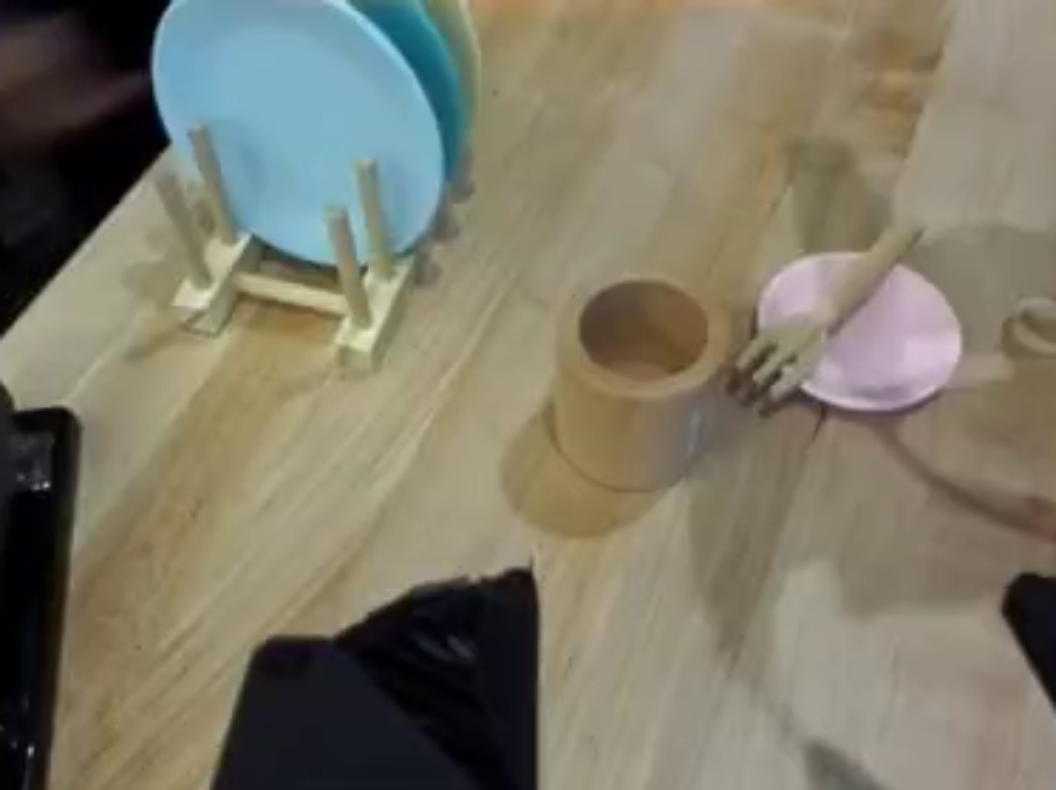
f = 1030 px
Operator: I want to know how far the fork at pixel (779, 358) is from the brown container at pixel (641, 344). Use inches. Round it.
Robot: 2 inches
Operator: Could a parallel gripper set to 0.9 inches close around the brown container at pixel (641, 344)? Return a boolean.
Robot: False
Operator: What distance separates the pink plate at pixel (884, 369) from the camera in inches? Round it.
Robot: 16 inches
